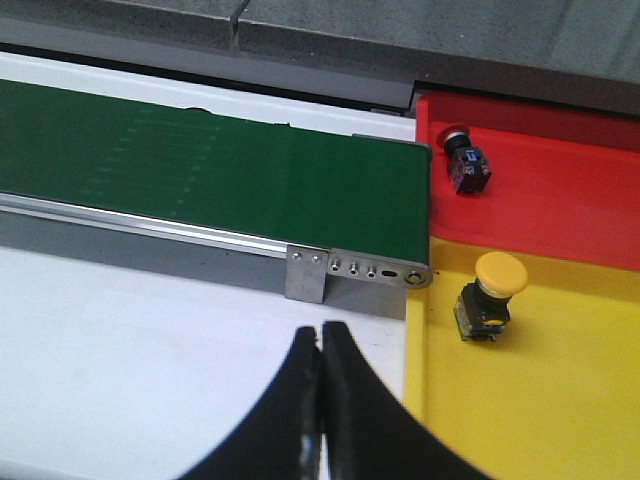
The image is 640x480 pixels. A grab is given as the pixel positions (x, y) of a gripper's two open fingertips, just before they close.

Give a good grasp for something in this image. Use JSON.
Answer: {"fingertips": [[445, 192], [494, 184]]}

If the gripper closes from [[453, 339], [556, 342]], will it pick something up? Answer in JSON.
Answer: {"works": false, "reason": "misses"}

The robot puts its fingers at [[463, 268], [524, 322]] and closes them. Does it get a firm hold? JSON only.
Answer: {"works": true}

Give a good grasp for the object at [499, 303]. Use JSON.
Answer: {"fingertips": [[454, 277], [528, 314]]}

